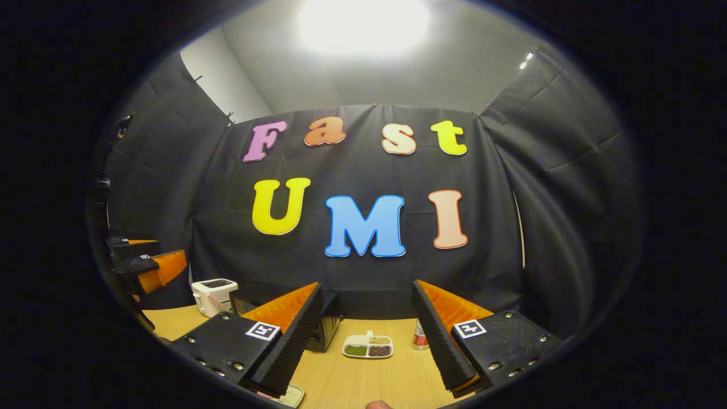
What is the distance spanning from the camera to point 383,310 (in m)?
0.653

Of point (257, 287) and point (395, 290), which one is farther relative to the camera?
point (395, 290)

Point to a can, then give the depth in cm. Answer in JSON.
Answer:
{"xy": [420, 336], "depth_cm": 38.0}

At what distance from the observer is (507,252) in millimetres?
640

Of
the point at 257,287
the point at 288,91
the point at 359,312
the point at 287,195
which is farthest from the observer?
the point at 288,91

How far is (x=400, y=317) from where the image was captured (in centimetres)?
64.0

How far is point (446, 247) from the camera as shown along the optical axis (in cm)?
69.2

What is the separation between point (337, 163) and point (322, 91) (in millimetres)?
1873

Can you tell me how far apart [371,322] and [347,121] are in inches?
44.50

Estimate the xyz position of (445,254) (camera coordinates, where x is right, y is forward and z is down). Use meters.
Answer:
(0.337, 0.688, 0.217)

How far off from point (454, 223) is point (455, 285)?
0.309 m

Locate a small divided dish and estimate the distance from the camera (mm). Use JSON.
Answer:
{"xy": [368, 346], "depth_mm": 422}

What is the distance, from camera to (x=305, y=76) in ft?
5.177

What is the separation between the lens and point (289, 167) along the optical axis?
0.842m

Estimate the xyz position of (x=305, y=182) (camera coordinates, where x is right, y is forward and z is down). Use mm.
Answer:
(-277, 810, -138)

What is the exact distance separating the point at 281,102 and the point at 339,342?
287.5 centimetres

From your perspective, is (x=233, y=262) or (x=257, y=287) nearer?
(x=257, y=287)

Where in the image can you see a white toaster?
[213,295]

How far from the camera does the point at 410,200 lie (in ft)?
2.469

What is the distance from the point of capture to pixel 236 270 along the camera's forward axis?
727 millimetres
